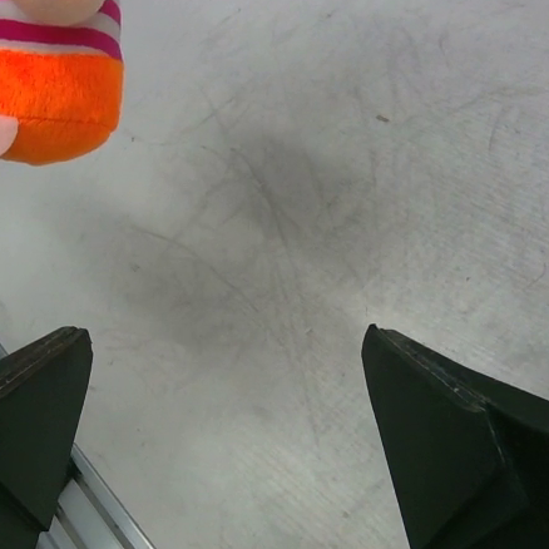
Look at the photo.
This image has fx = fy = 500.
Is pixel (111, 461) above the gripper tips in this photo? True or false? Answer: False.
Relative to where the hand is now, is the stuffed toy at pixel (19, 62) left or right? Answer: left
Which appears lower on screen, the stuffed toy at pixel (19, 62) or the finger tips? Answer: The finger tips.
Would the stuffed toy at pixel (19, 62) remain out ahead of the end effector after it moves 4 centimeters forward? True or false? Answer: True.
